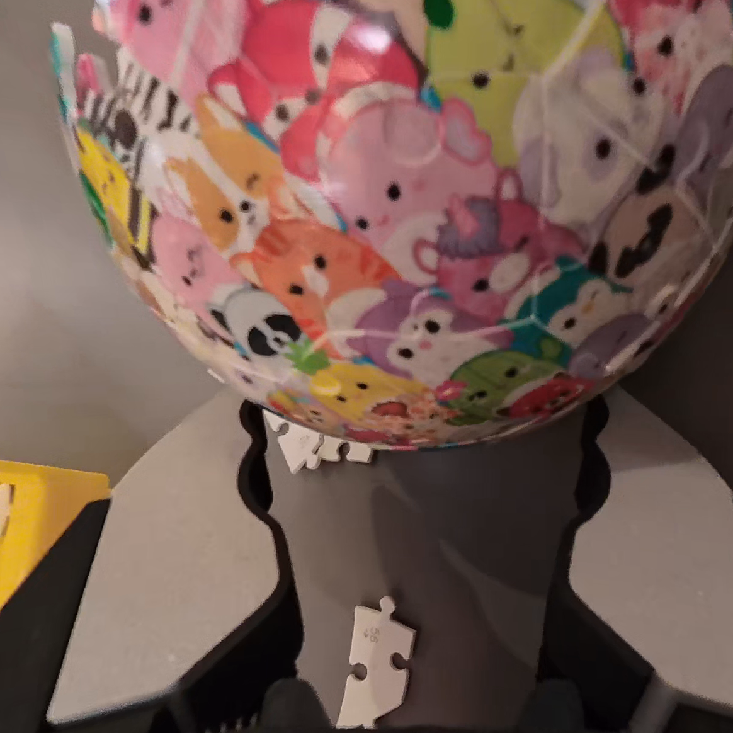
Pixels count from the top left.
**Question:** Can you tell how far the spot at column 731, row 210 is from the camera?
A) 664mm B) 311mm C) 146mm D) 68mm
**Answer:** D)

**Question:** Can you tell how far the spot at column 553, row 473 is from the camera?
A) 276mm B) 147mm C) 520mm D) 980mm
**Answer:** B)

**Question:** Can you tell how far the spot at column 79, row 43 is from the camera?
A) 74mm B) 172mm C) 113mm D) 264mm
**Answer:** A)

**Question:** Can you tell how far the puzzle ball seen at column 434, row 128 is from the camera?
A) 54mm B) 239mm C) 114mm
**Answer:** A)

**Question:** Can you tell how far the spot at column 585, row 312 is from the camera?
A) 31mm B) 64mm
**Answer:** B)

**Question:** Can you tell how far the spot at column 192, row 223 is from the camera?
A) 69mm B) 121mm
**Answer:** A)

